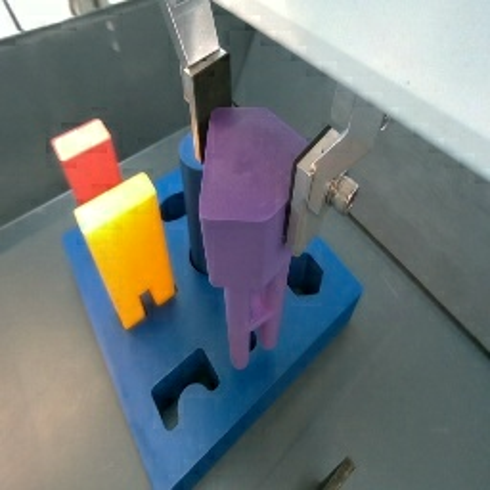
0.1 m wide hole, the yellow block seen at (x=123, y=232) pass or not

yes

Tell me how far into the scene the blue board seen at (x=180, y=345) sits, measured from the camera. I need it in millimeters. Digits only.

265

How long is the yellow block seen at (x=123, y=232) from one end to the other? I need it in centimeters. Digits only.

9.9

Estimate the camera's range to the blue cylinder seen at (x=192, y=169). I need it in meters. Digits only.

0.228

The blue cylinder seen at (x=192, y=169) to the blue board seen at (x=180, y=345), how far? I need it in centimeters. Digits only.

11.7

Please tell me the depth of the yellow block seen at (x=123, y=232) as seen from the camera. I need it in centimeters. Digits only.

21.3

